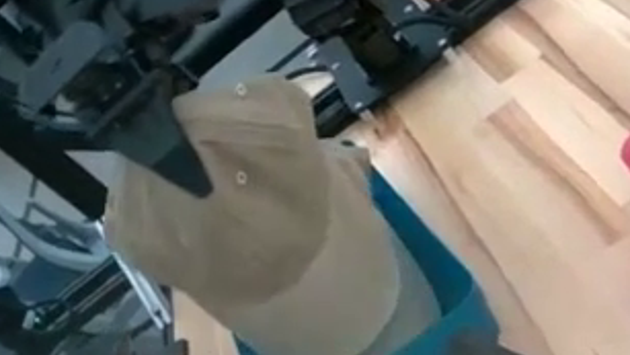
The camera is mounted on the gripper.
Figure out whether the surface at (163,312) or the surface at (497,337) is nearer the camera.
A. the surface at (497,337) B. the surface at (163,312)
A.
Estimate depth: the hat @ (267,232).
A. 88 cm B. 43 cm C. 22 cm D. 177 cm
B.
quick q: the surface at (583,159) farther from cam than the surface at (368,306)?
A. Yes B. No
A.
Find the distance between the hat @ (267,232) and the surface at (368,306).
A. 10 cm B. 5 cm
A.
From the camera's point of view, is the surface at (505,261) more than 100 cm away?
A. Yes B. No
B.
